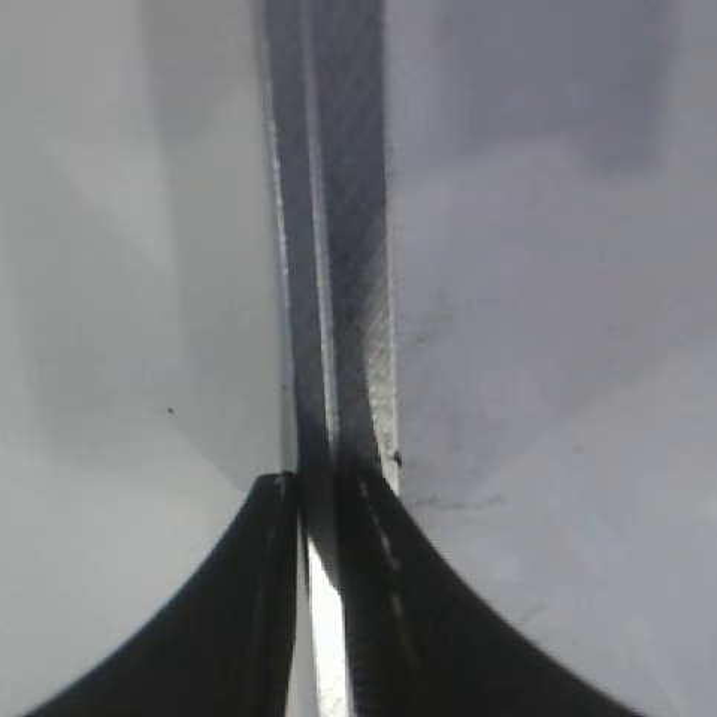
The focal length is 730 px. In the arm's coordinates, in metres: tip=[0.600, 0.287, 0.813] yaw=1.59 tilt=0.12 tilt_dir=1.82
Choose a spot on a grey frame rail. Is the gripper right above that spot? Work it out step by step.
Grey frame rail: at (347, 269)
Going straight down, the gripper lands at: (322, 533)
Gap right in the picture ≈ 0.003 m
Gap up in the picture ≈ 0.046 m
Picture right, in the arm's axes = (cos(yaw), sin(yaw)) = (cos(1.59), sin(1.59)) = (-0.019, 1.000)
Picture up, in the arm's axes = (-sin(yaw), cos(yaw)) = (-1.000, -0.019)
Move = gap right · picture right + gap up · picture up = 0.003 · (-0.019, 1.000) + 0.046 · (-1.000, -0.019) = (-0.046, 0.002) m
New position = tip + move = (0.600, 0.287) + (-0.046, 0.002) = (0.554, 0.289) m
Length of the move = √((-0.046)² + 0.002²) = 0.046 m
Lined up (within 0.02 m)? 0.046 ≥ 0.02, so no
